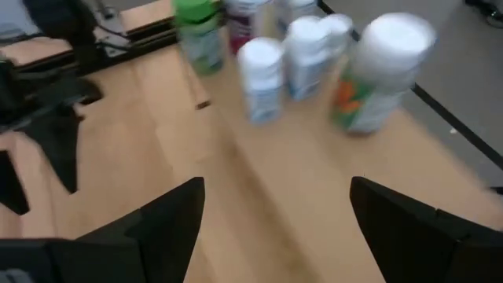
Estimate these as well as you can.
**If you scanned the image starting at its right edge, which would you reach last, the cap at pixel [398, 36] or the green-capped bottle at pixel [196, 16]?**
the green-capped bottle

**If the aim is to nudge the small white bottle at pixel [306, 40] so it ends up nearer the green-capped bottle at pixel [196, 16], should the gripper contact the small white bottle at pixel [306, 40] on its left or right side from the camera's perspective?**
right

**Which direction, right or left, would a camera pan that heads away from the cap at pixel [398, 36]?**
left

